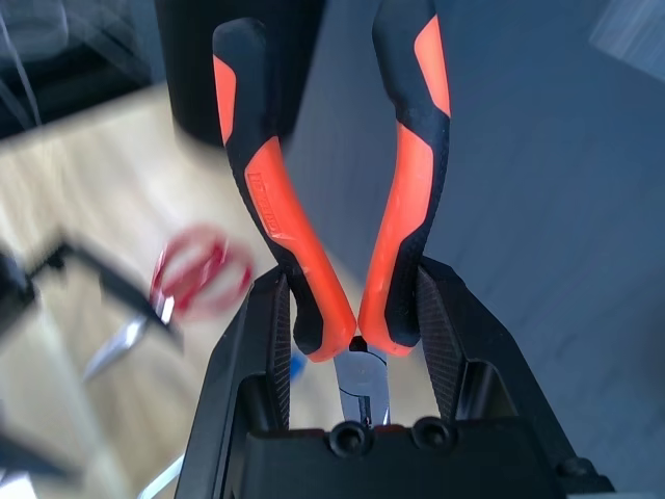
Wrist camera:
Operator: which is nearer, the spot at pixel [478, 426] or the spot at pixel [232, 128]
A: the spot at pixel [232, 128] B: the spot at pixel [478, 426]
Robot: B
Operator: Give me the depth of the spot at pixel [152, 405].
A: 164mm B: 1160mm C: 315mm D: 604mm
Robot: C
Operator: Which one is more in the foreground, the spot at pixel [270, 141] or the spot at pixel [413, 396]?
A: the spot at pixel [270, 141] B: the spot at pixel [413, 396]
Robot: A
Operator: how far the spot at pixel [413, 396] from the spot at pixel [232, 128]
A: 289mm B: 50mm C: 90mm D: 161mm
Robot: A
Operator: Give an estimate of the distance between the spot at pixel [270, 141] and the spot at pixel [152, 405].
A: 282mm B: 67mm C: 138mm D: 33mm
Robot: A
